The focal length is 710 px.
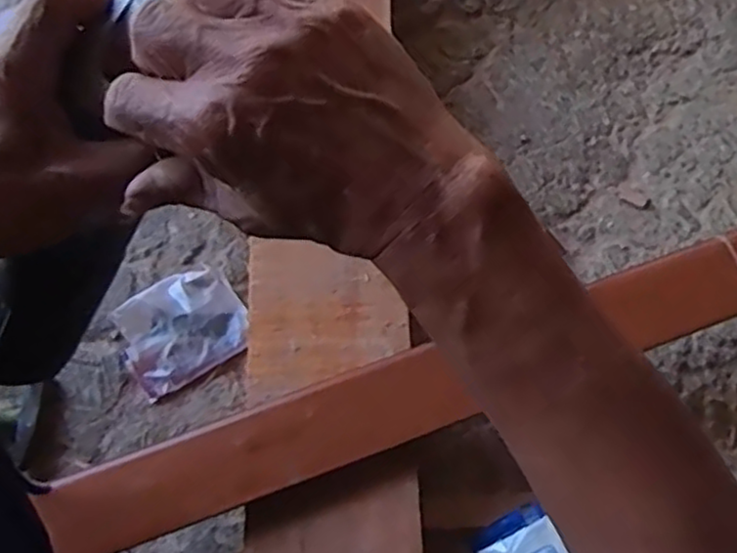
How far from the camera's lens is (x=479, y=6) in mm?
876

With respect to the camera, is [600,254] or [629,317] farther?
[600,254]

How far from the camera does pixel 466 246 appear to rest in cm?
26.0

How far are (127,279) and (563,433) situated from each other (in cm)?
59.5

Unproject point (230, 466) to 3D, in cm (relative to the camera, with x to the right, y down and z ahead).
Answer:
(-11.8, 16.2, 60.4)

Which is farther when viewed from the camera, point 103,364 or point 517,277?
point 103,364

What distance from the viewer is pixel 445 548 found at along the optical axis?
63.2 cm

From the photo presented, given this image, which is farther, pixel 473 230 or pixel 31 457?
pixel 31 457

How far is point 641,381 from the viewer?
26.2cm

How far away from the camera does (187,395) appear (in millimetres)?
719

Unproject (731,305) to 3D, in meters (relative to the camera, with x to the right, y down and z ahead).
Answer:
(0.330, 0.026, 0.642)

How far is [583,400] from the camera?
0.862ft

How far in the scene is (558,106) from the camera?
829 millimetres

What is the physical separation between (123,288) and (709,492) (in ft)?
2.064

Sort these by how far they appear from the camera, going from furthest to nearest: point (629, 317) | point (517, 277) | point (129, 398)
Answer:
1. point (129, 398)
2. point (629, 317)
3. point (517, 277)

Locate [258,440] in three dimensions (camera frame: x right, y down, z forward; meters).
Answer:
(-0.095, 0.141, 0.609)

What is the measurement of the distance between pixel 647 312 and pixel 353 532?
1.069 feet

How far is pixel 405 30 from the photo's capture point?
2.781 feet

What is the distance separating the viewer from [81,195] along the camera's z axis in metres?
0.329

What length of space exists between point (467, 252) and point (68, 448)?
0.579 metres

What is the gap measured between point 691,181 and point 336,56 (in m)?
0.650

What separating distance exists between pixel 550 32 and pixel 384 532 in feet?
2.009

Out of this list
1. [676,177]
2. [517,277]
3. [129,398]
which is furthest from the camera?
[676,177]
